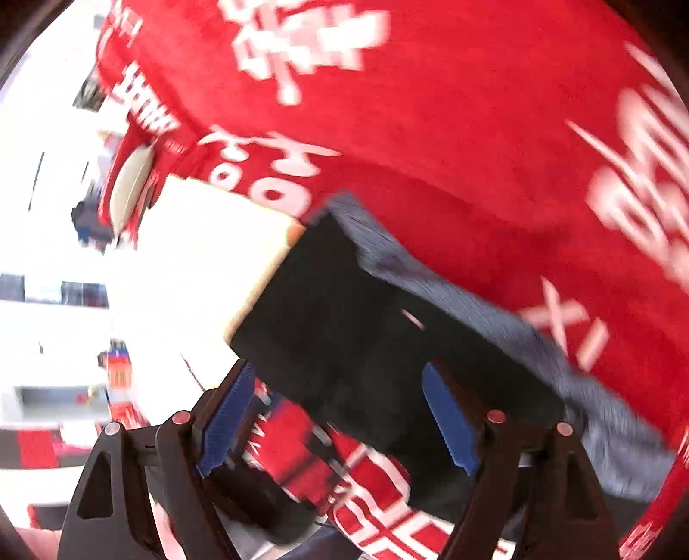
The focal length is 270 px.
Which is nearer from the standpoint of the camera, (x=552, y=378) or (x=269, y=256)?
(x=552, y=378)

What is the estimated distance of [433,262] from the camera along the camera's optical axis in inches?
10.80

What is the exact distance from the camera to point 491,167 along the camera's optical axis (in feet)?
0.537

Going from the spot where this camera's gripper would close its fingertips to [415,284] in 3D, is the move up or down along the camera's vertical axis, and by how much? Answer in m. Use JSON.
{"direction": "up", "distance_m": 0.045}

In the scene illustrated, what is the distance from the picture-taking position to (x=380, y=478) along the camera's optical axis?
26.5 cm

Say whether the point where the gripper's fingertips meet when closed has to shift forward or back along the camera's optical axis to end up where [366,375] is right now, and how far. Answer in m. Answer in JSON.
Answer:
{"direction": "forward", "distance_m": 0.128}

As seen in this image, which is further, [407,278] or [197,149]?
[197,149]

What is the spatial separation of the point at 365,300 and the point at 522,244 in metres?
0.177

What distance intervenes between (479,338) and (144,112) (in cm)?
115.5

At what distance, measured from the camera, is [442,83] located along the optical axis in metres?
0.127

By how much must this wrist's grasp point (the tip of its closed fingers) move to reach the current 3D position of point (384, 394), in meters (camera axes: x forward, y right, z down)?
(0.122, 0.046, 0.064)

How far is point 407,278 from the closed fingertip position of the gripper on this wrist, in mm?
147

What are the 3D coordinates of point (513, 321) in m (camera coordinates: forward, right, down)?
(0.205, 0.162, 0.025)

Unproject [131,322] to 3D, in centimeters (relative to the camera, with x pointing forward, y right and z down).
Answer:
(193.6, -195.1, 27.3)

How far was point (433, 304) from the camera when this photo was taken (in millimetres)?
245

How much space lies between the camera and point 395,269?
10.30 inches

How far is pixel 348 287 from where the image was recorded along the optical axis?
0.263 metres

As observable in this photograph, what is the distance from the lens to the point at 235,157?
0.476 meters

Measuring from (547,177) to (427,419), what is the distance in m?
0.237

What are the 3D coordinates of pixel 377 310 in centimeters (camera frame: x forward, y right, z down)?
(26.3, 3.9, 1.7)

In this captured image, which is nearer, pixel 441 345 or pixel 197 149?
pixel 441 345

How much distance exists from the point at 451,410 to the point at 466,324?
16.6cm

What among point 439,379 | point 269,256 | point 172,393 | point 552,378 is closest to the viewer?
point 439,379

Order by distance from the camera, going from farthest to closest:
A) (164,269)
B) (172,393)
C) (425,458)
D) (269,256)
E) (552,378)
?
(172,393), (164,269), (269,256), (425,458), (552,378)

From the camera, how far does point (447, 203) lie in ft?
0.853

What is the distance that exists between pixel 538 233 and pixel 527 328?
88mm

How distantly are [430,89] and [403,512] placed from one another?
415 mm
